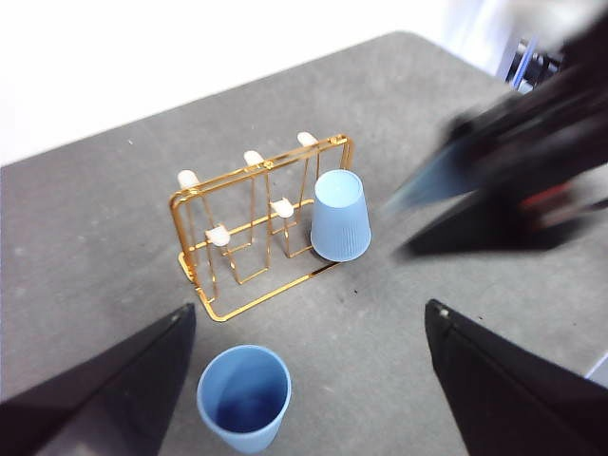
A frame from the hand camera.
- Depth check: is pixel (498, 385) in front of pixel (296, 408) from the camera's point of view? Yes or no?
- yes
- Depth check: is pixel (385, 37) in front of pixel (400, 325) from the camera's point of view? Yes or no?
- no
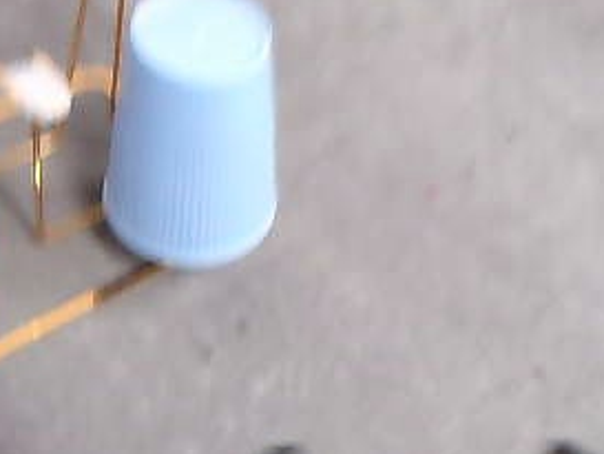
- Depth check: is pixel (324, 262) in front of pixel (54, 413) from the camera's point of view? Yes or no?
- no
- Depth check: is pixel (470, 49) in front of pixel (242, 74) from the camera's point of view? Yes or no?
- no
